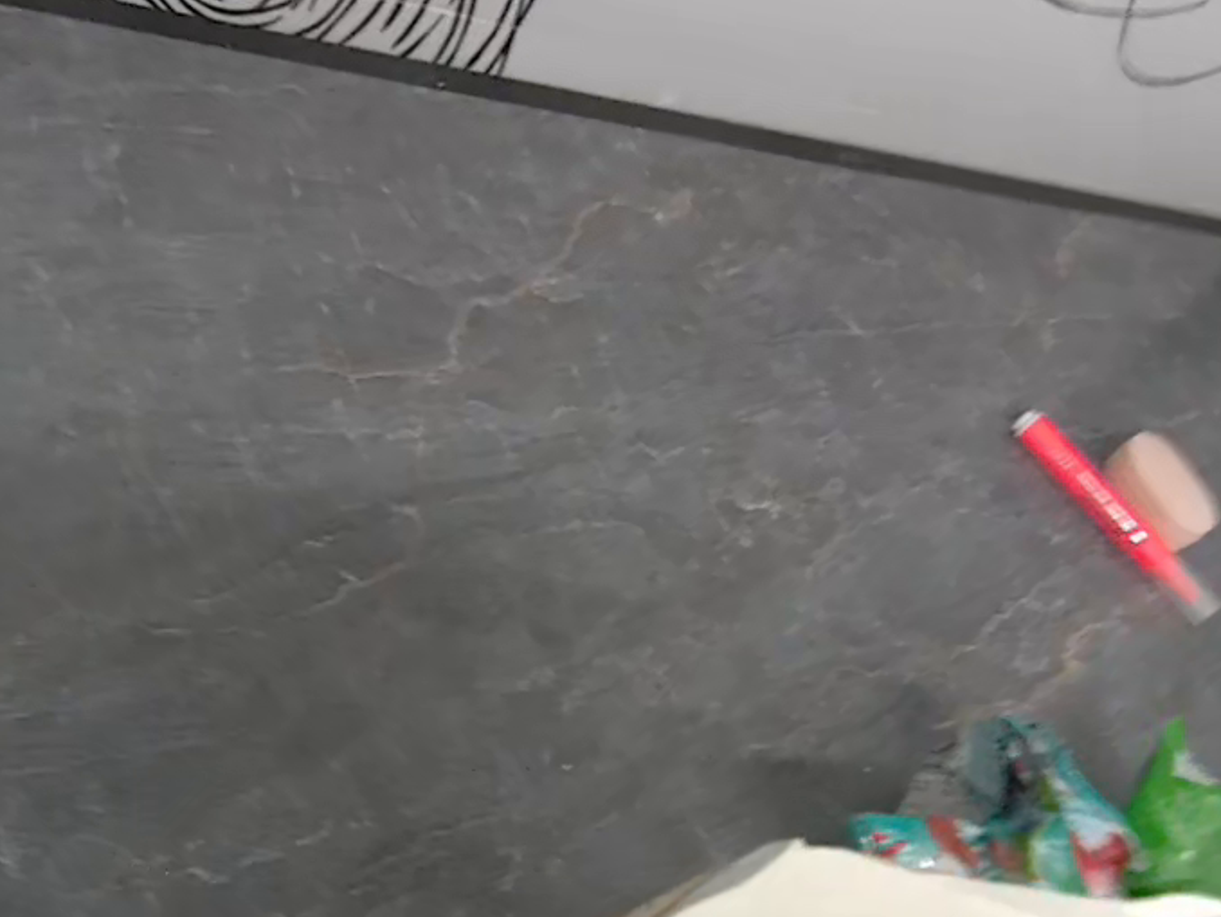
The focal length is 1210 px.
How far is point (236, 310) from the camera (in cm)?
49.8
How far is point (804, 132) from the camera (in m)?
0.736
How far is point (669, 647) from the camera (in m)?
0.499
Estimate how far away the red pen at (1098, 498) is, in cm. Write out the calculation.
Actual size ≈ 13.6 cm
Opposite edges: (1022, 416), (1209, 617)
Apparent size = √((1209 − 1022)² + (617 − 416)²) = 275 px
Distance = focal length × actual size ÷ apparent size = 1210 × 13.6 ÷ 275 = 59.8 cm
